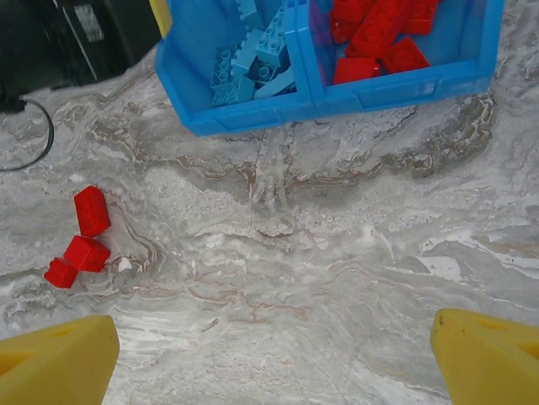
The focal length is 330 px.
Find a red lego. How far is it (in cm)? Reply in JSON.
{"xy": [90, 206], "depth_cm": 43.9}
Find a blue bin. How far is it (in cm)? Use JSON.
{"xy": [459, 48], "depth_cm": 32.4}
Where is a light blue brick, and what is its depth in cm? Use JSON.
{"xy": [272, 52], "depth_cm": 36.5}
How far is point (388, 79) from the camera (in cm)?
29.5
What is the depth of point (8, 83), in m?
0.191
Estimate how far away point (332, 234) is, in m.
0.333
